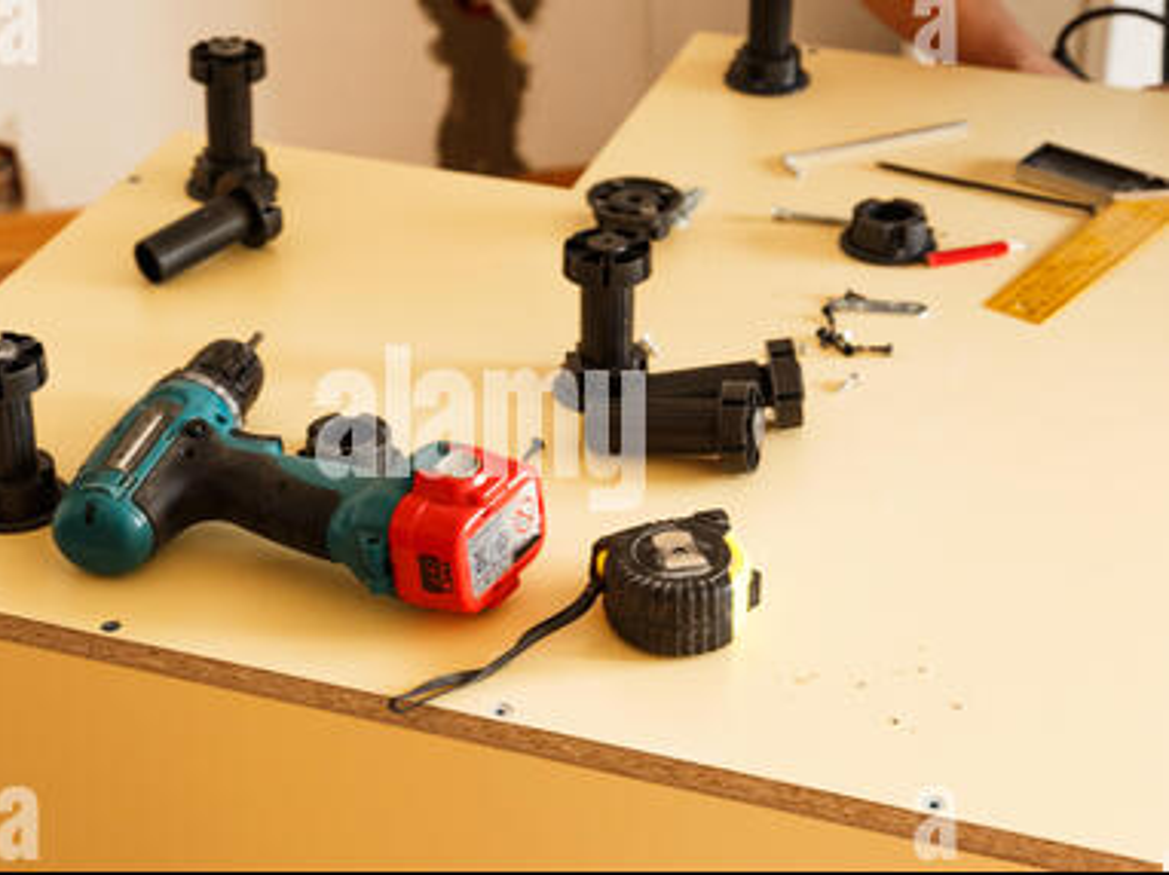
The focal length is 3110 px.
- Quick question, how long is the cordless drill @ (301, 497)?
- Around 21 cm
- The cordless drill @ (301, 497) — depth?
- Around 147 cm
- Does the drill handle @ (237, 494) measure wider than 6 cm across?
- No
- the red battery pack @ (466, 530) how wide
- Around 8 cm
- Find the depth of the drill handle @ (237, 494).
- Around 149 cm
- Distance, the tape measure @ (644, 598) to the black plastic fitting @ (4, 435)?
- Around 33 cm
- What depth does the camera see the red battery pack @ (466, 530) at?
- Around 141 cm
